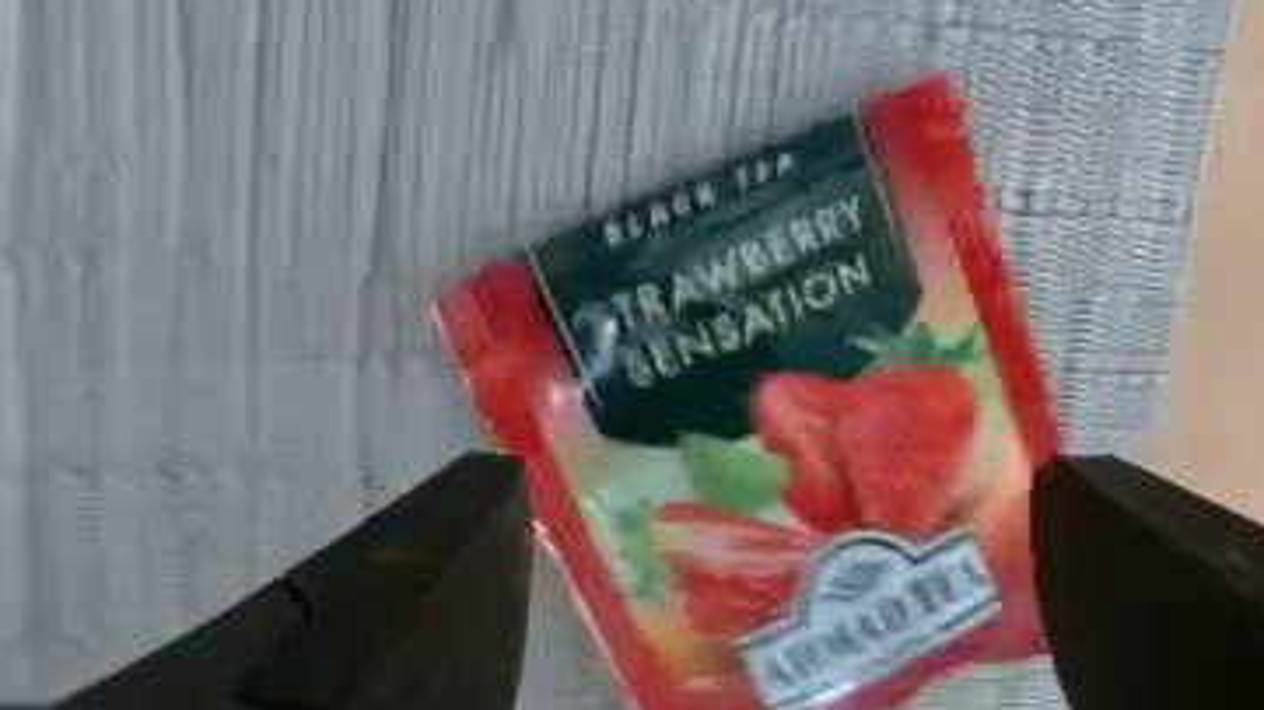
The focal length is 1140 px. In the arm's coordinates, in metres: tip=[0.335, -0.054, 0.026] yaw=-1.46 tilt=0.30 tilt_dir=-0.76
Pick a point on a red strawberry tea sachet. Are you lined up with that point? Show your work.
Red strawberry tea sachet: pixel (747, 355)
Going straight down, the gripper lands at: (717, 406)
Offset right in the image ≈ 0.004 m
Offset up in the image ≈ 0.006 m
Image right, in the arm's axes = (cos(yaw), sin(yaw)) = (cos(-1.46), sin(-1.46)) = (0.111, -0.994)
Image up, in the arm's axes = (-sin(yaw), cos(yaw)) = (0.994, 0.111)
Move = offset right × image right + offset up × image up = 0.004 × (0.111, -0.994) + 0.006 × (0.994, 0.111) = (0.006, -0.003) m
Goal = tip + move = (0.335, -0.054) + (0.006, -0.003) = (0.341, -0.057) m
Distance to move = √(0.006² + (-0.003)²) = 0.007 m
Lined up (within 0.02 m)? 0.007 < 0.02, so yes
